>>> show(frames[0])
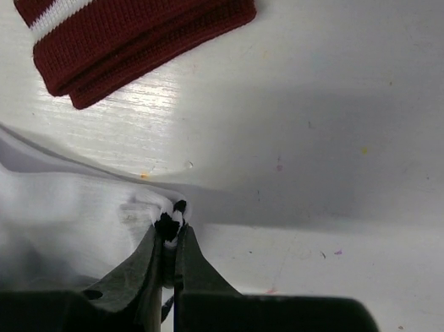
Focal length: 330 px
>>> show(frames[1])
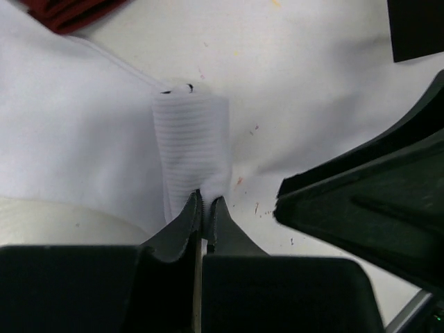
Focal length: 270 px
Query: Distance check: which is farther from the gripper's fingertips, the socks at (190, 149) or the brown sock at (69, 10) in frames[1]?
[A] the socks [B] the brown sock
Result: B
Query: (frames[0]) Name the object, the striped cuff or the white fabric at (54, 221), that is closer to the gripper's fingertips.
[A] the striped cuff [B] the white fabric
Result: B
